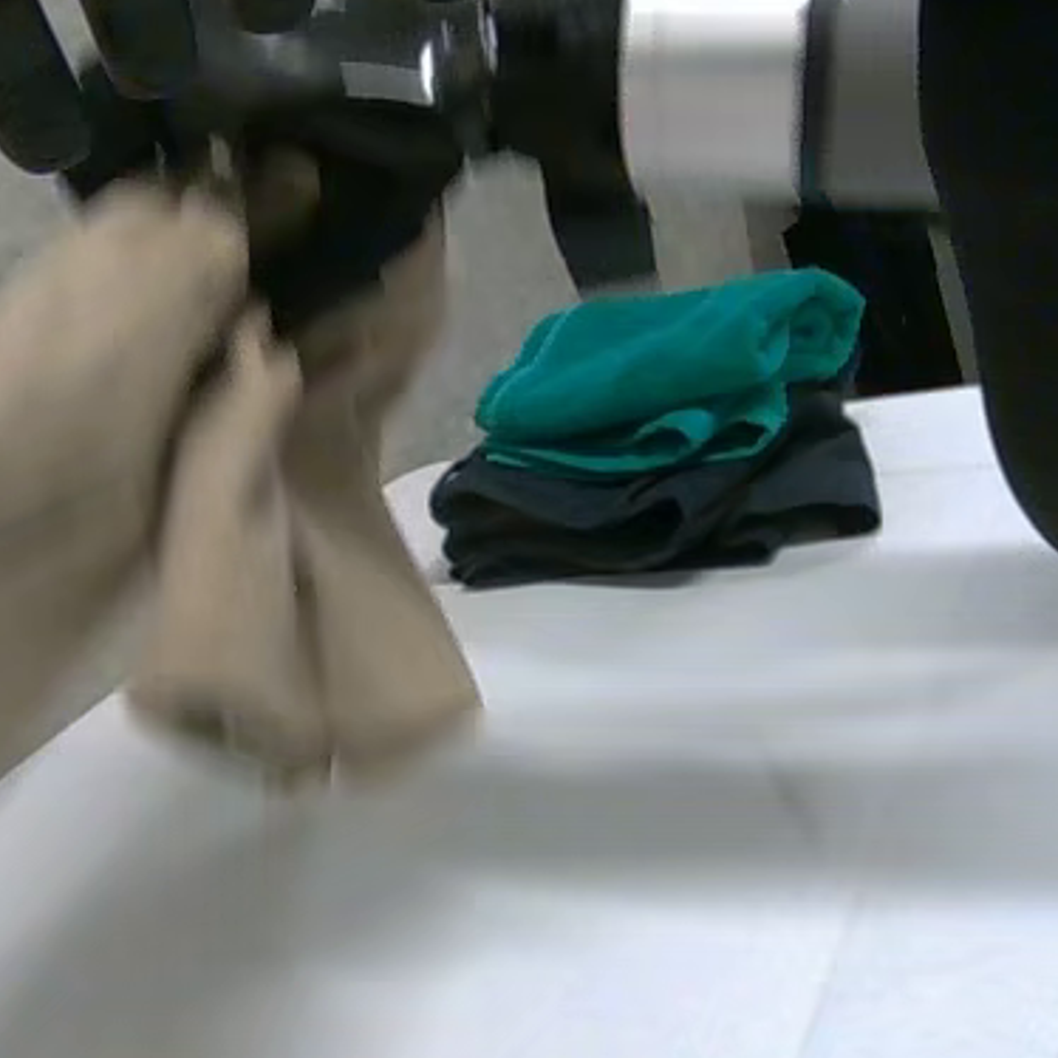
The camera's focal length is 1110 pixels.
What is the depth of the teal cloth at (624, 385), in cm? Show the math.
Actual span ≈ 22.6 cm
Endpoints: (480, 408), (852, 349)
Span in pixels = √((852 − 480)² + (408 − 349)²) = 377 px
Distance from the camera = focal length × actual span / span in pixels = 1110 × 22.6 / 377 = 66.5 cm
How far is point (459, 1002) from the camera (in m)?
0.37
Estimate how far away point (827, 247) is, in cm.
191.6
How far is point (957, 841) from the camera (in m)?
0.37
